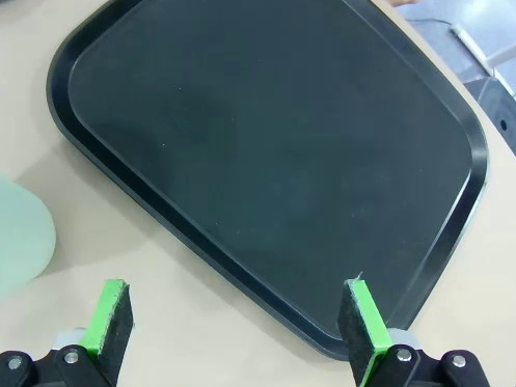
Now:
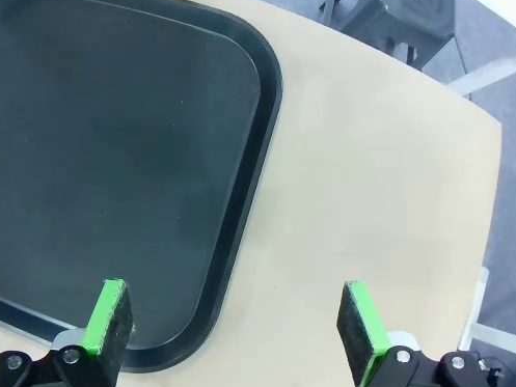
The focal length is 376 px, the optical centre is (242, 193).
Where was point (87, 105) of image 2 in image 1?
[365, 122]
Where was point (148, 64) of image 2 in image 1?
[413, 116]
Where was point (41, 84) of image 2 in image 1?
[331, 82]
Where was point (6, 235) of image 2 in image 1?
[258, 195]
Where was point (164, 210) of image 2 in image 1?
[396, 232]
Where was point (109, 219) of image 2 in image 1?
[356, 222]
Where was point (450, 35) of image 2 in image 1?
hidden
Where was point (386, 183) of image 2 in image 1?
[509, 271]
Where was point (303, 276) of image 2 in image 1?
[450, 318]
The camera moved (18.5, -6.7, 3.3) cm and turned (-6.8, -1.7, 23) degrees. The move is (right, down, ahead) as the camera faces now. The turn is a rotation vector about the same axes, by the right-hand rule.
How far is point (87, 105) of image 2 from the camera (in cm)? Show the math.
Same point in image 1: (365, 122)
Lens distortion: too large to triangulate
Depth ≈ 25.2 cm
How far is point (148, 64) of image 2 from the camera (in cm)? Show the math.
Same point in image 1: (413, 116)
Lens distortion: too large to triangulate
Depth ≈ 26.0 cm
